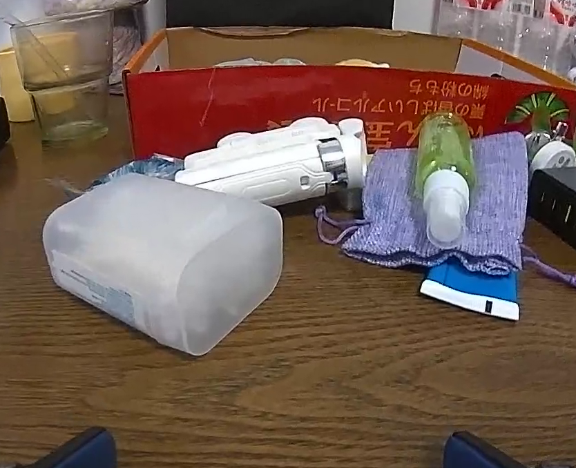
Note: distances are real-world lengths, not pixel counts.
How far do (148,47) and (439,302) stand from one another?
30.2 centimetres

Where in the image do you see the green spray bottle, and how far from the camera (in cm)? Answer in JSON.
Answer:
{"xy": [444, 166], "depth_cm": 24.3}

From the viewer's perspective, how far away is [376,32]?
0.510m

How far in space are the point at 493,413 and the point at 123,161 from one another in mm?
290

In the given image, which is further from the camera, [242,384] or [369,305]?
[369,305]

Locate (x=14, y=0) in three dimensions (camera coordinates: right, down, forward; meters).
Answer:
(-0.372, -0.339, 0.595)

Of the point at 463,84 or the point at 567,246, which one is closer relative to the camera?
the point at 567,246

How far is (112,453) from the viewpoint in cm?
12.6

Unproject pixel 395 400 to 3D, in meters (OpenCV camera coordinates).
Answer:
(0.037, 0.056, 0.167)

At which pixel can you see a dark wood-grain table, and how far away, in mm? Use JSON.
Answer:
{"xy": [285, 397], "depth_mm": 168}

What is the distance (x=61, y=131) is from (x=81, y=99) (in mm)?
30

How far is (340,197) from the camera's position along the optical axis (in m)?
0.283

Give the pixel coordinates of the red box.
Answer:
(340, 111)

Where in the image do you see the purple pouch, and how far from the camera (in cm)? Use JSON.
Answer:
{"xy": [499, 200], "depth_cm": 25.2}

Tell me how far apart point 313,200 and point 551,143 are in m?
0.156

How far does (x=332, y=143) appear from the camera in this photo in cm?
26.1

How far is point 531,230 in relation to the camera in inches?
11.04

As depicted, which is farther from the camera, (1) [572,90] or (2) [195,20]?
(2) [195,20]

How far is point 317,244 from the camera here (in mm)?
255

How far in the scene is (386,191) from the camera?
10.31 inches

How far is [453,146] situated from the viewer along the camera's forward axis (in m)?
0.264
